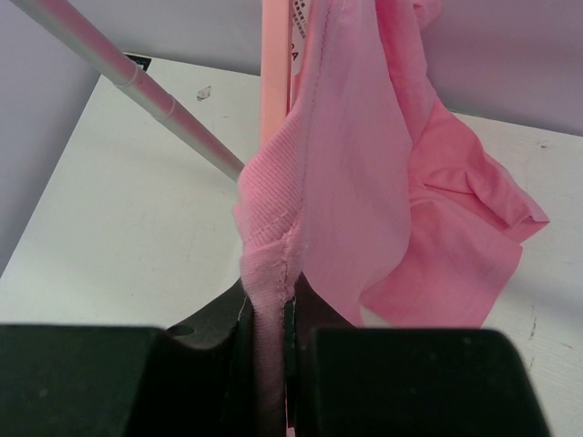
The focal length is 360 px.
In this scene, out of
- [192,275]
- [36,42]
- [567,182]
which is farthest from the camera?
[36,42]

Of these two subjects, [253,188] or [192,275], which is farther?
[192,275]

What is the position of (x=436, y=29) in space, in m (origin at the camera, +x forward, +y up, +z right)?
(0.366, 0.201, 0.150)

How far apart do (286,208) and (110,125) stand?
2.289ft

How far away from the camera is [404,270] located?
420 mm

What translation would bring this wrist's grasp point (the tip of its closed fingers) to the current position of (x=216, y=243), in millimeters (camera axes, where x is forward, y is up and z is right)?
(384, -13, -106)

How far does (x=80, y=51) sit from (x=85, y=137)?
0.554 m

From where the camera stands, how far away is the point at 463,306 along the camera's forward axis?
1.331 feet

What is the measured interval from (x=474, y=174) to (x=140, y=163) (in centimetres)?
52.4

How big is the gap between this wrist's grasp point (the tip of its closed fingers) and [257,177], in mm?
65

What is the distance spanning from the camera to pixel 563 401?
35.7 cm

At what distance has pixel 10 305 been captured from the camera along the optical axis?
0.643m

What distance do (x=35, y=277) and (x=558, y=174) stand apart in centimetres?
82.3

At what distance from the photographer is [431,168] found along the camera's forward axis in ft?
1.427

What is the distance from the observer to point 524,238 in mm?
401

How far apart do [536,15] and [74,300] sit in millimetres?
720

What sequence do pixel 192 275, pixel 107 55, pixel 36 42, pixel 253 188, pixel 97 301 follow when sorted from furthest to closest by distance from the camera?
1. pixel 36 42
2. pixel 97 301
3. pixel 192 275
4. pixel 107 55
5. pixel 253 188

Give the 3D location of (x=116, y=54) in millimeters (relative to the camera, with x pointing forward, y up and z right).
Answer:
(225, 108, -112)

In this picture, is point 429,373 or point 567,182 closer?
point 429,373

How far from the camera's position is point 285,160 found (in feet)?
0.300

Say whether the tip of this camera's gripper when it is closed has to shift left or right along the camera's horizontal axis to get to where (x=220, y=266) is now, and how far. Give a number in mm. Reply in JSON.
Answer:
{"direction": "left", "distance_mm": 97}

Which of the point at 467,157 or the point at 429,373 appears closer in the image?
the point at 429,373

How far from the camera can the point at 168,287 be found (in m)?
0.542

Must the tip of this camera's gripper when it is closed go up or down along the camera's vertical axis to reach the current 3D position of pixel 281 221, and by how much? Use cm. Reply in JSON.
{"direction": "up", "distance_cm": 1.7}

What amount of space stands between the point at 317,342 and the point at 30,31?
2.692 ft

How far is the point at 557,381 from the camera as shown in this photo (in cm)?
36.2

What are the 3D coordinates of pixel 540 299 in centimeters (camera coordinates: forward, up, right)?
(38.3, -8.3, 27.0)
